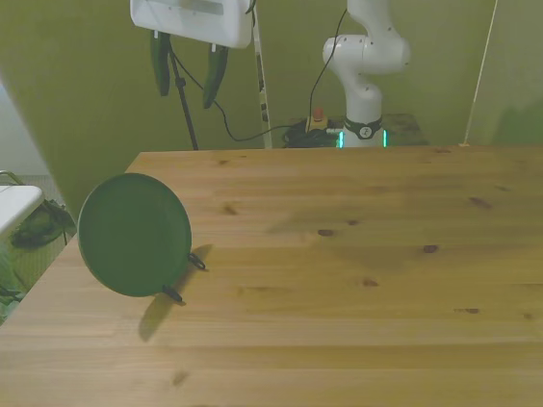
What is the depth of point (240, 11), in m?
0.511
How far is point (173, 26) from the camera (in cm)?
55.6
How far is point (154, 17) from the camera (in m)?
0.564
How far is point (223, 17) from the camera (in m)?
0.520
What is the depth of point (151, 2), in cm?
55.9
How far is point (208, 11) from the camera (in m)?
0.526
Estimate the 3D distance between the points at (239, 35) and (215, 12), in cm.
4.7
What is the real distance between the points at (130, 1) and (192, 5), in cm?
11.1
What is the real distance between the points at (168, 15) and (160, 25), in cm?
2.3
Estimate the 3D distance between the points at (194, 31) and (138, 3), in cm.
11.0
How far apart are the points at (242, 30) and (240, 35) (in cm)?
0.8
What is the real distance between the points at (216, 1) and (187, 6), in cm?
4.9
